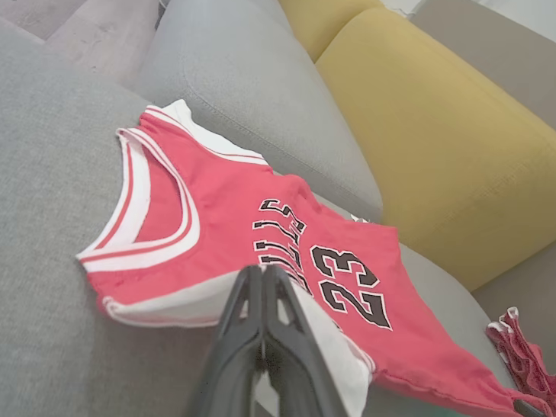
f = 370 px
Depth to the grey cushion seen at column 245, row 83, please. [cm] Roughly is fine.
74 cm.
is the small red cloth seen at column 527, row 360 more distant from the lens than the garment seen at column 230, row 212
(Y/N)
Y.
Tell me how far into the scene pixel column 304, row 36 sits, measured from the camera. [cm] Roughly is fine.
The depth is 185 cm.
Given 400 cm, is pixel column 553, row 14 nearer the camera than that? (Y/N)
Y.
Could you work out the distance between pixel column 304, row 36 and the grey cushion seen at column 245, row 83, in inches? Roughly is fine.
Around 49 in, point to point.
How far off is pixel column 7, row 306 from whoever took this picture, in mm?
Close to 178 mm.
